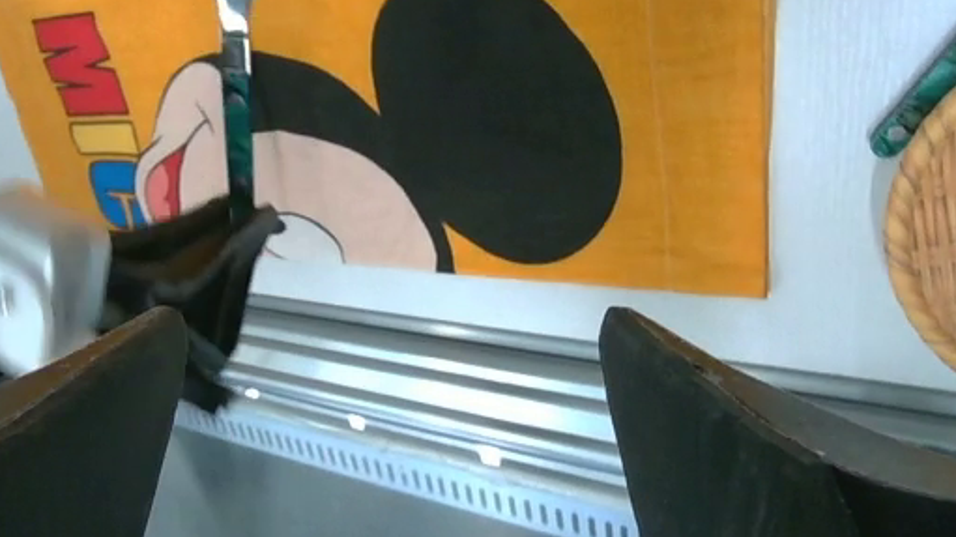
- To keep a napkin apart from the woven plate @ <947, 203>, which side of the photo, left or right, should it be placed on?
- left
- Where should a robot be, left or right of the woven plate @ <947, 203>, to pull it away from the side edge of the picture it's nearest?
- left
